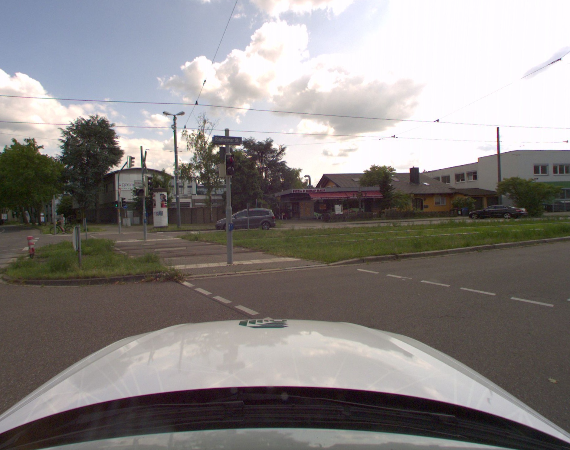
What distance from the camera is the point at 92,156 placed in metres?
43.1

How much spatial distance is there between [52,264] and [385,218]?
33.3 m

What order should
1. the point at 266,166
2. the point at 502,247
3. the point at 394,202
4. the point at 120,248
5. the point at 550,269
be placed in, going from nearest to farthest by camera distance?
the point at 550,269
the point at 502,247
the point at 120,248
the point at 394,202
the point at 266,166

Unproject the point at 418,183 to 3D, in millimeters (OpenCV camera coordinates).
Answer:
(21139, -6656, 49052)

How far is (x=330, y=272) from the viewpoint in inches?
278

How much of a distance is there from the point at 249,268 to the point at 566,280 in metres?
6.32

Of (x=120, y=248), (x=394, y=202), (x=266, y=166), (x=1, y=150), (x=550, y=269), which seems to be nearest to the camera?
(x=550, y=269)

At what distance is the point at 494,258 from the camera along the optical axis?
8373 mm

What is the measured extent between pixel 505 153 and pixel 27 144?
7026 cm

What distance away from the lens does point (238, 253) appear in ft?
33.4

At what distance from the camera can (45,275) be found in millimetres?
6114

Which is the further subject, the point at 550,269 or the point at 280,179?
the point at 280,179

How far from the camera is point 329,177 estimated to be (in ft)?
162

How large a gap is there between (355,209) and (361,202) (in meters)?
2.09

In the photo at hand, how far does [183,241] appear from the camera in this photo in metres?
14.8

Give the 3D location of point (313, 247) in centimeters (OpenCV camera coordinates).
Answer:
(96, 77, 1056)

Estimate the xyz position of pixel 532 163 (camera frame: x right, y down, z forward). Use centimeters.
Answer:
(3691, -931, 4740)

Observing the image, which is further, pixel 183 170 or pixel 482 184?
pixel 482 184

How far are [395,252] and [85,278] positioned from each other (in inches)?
306

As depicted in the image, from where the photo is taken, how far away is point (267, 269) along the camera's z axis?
7266 millimetres

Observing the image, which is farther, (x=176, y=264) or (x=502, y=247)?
(x=502, y=247)

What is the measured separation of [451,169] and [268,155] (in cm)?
3615

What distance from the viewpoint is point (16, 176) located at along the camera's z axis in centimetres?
3661
